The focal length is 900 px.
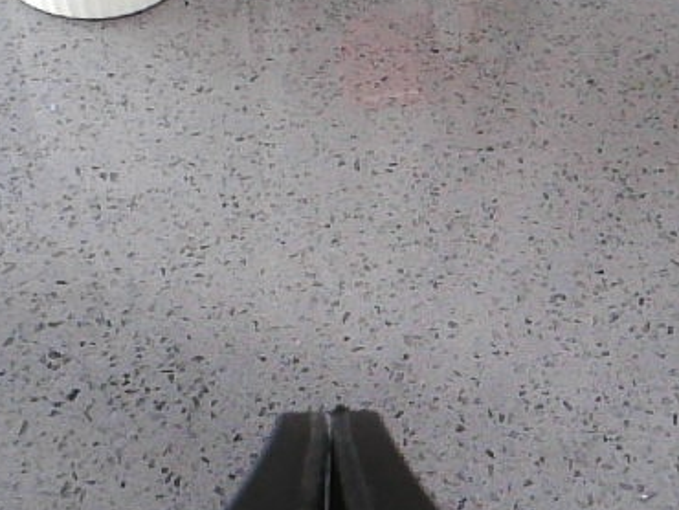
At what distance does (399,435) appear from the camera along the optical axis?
0.249m

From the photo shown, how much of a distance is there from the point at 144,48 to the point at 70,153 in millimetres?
57

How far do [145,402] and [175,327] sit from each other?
1.00 inches

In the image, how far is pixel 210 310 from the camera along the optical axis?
0.888 ft

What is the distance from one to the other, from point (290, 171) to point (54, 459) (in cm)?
12.2

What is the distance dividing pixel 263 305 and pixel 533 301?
0.083 m

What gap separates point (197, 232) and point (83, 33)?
104mm

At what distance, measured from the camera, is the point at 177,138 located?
0.312 m

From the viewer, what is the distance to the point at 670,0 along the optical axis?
0.376 m

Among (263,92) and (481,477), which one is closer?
(481,477)

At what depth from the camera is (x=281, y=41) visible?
13.57 inches

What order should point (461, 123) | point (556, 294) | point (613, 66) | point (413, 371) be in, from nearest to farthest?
point (413, 371) → point (556, 294) → point (461, 123) → point (613, 66)

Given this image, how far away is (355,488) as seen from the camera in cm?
9.1

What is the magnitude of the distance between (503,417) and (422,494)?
170 mm

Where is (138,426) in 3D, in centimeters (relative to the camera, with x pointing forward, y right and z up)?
(24.7, -5.5, -4.7)

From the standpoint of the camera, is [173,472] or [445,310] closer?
[173,472]

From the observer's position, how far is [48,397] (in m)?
0.250

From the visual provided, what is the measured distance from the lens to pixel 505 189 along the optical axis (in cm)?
30.8

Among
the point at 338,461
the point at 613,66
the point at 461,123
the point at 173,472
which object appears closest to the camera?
the point at 338,461

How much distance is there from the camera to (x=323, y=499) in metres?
0.092

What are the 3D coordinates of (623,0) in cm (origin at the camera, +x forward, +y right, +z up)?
(37.4, 11.6, 10.4)

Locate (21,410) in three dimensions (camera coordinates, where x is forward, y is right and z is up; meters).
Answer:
(0.248, -0.087, -0.043)
